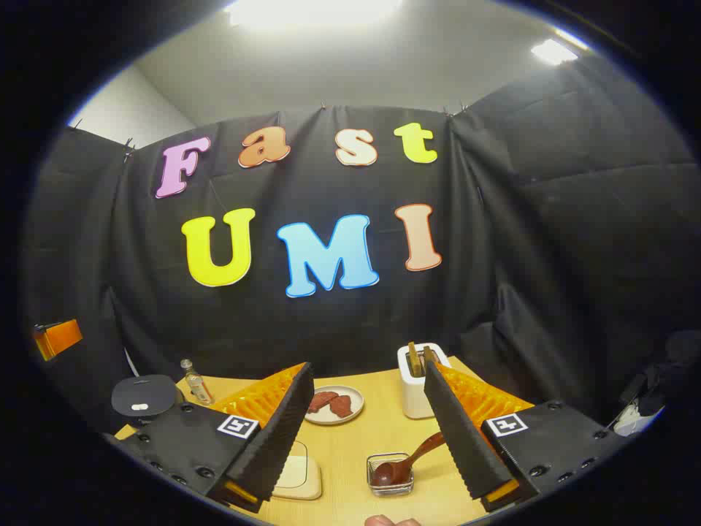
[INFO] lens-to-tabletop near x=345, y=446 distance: 385 millimeters
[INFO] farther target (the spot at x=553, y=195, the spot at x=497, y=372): The spot at x=497, y=372
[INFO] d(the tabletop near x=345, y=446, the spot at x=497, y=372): 766 millimeters
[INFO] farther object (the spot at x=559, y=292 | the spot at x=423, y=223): The spot at x=423, y=223
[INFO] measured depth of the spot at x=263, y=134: 848 millimeters
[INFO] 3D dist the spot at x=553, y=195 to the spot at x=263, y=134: 1211 millimeters
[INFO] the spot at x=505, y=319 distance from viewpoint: 784 millimeters
